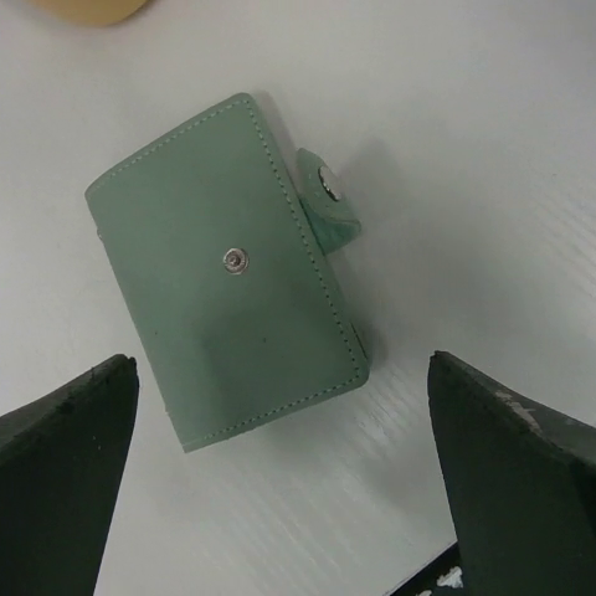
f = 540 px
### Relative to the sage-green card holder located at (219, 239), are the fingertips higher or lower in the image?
Lower.

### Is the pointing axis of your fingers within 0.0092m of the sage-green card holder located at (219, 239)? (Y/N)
N.

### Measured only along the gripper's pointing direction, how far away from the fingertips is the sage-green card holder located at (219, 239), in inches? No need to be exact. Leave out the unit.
2

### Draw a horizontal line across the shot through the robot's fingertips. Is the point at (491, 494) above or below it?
Below.

